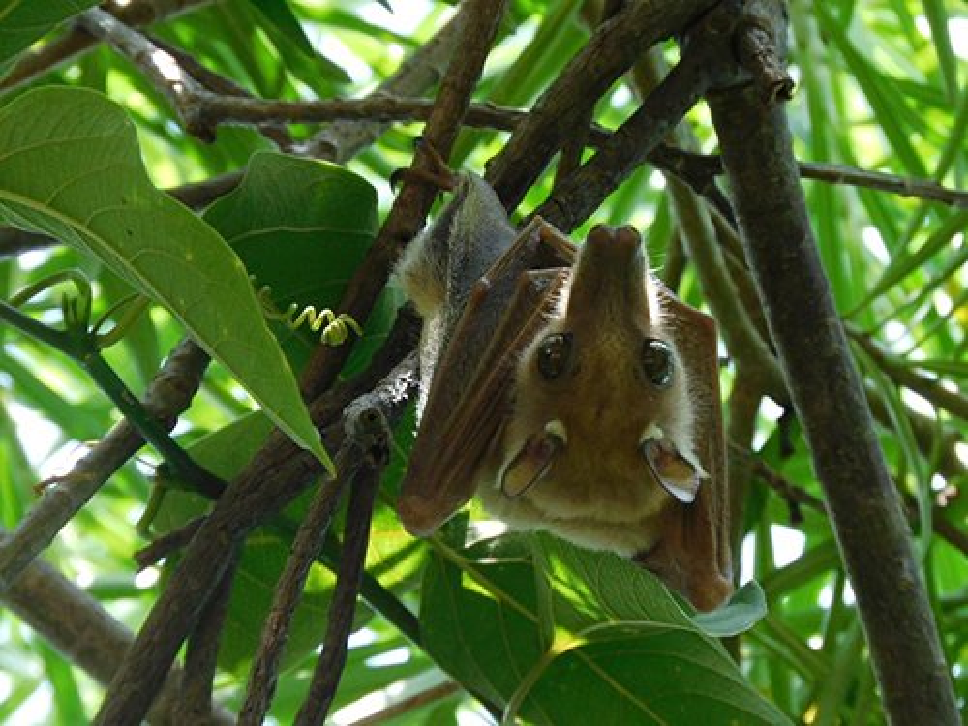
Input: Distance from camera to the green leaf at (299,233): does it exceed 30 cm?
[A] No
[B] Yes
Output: [B] Yes
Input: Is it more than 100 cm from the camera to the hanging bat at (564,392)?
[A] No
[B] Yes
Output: [A] No
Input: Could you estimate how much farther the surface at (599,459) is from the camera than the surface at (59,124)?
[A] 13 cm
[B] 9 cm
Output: [A] 13 cm
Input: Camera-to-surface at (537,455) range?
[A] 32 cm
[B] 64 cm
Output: [B] 64 cm
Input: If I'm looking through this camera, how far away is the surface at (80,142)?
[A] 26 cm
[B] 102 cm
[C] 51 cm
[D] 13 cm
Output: [C] 51 cm
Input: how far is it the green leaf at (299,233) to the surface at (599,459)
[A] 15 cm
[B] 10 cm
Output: [B] 10 cm
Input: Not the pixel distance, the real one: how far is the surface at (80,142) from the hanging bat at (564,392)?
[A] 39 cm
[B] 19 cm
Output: [B] 19 cm
